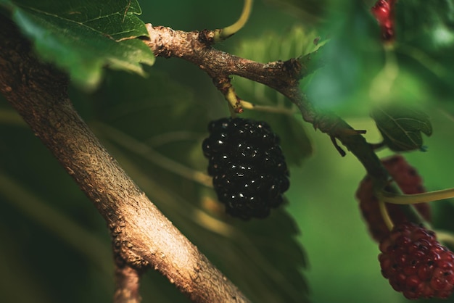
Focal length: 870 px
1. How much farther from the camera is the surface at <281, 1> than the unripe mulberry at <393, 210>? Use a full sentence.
The front-to-back separation from the unripe mulberry at <393, 210> back to the surface at <281, 1> is 3.3 cm.
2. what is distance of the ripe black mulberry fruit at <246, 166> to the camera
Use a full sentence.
The ripe black mulberry fruit at <246, 166> has a depth from the camera of 18.8 cm.
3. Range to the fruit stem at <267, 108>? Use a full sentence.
The photo places the fruit stem at <267, 108> at a depth of 19.9 cm.
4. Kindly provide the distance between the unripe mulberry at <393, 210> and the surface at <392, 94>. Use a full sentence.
The vector from the unripe mulberry at <393, 210> to the surface at <392, 94> has a length of 4.6 cm.
